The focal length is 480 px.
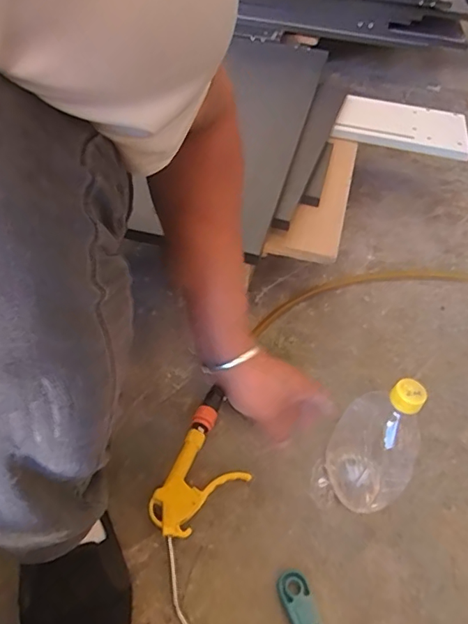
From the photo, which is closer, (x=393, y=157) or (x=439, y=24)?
(x=393, y=157)

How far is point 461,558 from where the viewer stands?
533mm

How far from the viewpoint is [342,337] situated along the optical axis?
29.95 inches

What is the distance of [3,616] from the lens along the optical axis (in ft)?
1.531

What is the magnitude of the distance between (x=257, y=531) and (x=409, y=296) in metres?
0.493

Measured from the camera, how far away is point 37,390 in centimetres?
21.5

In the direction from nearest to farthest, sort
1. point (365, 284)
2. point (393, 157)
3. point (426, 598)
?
point (426, 598)
point (365, 284)
point (393, 157)

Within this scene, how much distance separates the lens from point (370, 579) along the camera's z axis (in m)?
0.513

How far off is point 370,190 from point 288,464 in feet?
2.289

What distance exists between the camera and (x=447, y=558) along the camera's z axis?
53.2cm

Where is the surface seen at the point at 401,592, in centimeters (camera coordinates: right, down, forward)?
(17.7, 29.6, 50.6)

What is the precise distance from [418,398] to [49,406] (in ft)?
1.136

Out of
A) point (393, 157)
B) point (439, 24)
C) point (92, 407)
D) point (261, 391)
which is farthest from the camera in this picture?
point (439, 24)

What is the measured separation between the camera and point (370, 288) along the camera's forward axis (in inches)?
33.14

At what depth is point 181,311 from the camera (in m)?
0.767

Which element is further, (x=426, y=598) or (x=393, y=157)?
(x=393, y=157)

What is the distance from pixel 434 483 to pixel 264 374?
0.301m

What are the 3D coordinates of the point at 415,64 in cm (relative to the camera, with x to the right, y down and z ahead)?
(58.7, -80.1, 154.8)

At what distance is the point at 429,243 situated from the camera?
961mm

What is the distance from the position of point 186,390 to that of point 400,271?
0.475m

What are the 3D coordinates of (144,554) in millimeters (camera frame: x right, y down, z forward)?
(-96, 259, 514)
